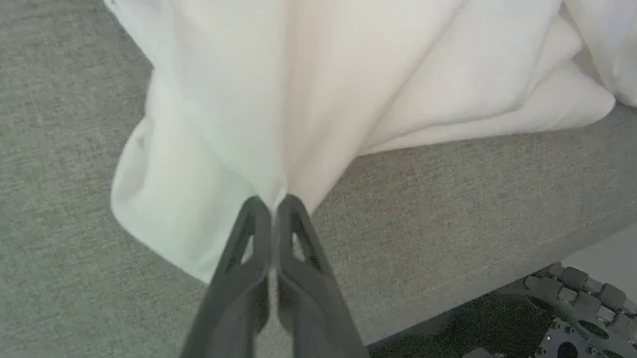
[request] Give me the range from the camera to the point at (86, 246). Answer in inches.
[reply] I'd say 4.9 inches.
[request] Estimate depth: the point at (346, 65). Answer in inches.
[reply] Its depth is about 4.7 inches.
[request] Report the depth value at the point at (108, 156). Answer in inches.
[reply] Approximately 4.9 inches.
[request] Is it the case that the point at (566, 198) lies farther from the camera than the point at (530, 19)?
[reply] Yes.
